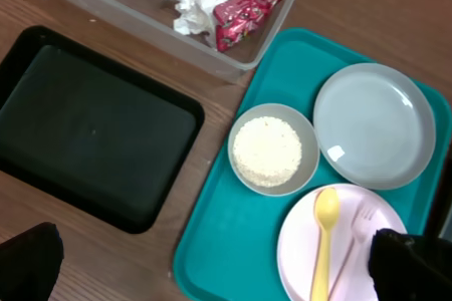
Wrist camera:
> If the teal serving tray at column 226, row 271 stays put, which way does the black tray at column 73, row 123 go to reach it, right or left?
right
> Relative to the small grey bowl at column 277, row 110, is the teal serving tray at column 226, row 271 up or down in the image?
down
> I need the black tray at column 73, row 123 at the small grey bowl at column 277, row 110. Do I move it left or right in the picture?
right
